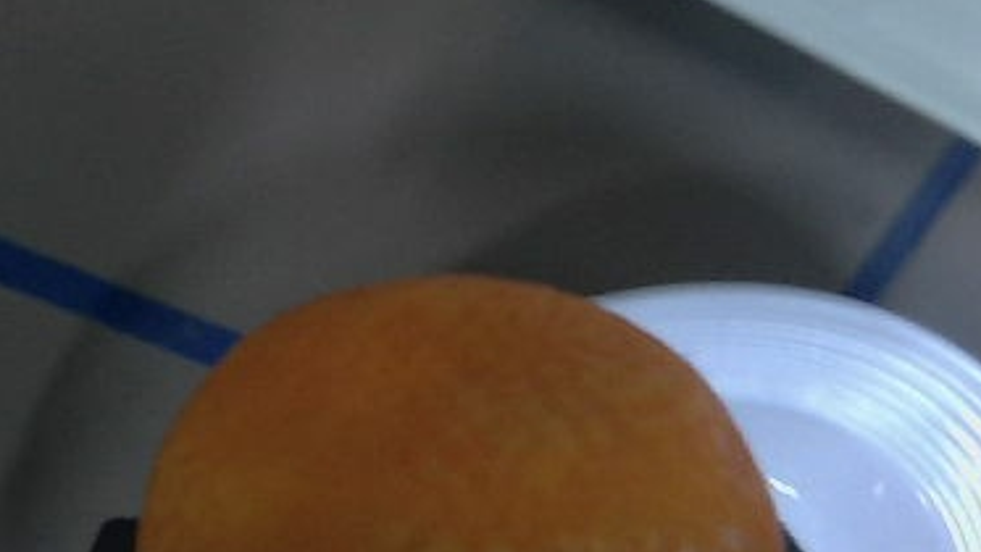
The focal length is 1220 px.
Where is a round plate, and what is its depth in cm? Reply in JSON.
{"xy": [919, 484], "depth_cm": 27.7}
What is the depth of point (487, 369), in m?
0.14
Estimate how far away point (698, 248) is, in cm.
28.0
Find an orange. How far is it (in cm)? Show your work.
Position in the image: (456, 529)
Edge pixels: (140, 521), (777, 521)
Span in the image = 777 − 140 = 637 px
Physical span ≈ 7.3 cm
Distance = focal length × physical span ÷ span in the image = 1220 × 7.3 ÷ 637 = 14.0 cm
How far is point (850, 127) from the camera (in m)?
0.28
